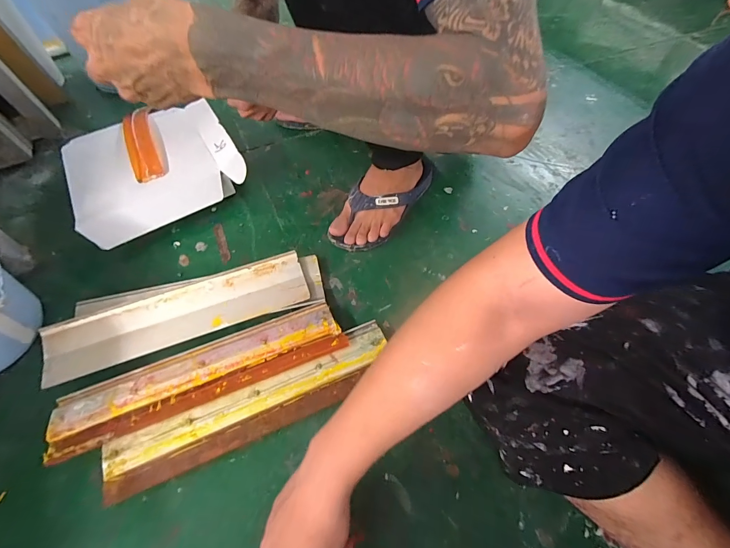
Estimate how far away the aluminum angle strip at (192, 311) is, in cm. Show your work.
Endpoints: (43, 356), (302, 269)
Real size ≈ 42.9 cm
Size in pixels = √((302 - 43)² + (356 - 269)²) = 273 px
Focal length ≈ 330 px
Distance = focal length · real size / size in pixels = 330 · 42.9 / 273 = 51.9 cm
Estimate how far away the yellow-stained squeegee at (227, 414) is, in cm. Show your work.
Endpoints: (102, 478), (382, 347)
Real size ≈ 43.5 cm
Size in pixels = √((382 - 102)² + (478 - 347)²) = 309 px
Distance = focal length · real size / size in pixels = 330 · 43.5 / 309 = 46.5 cm
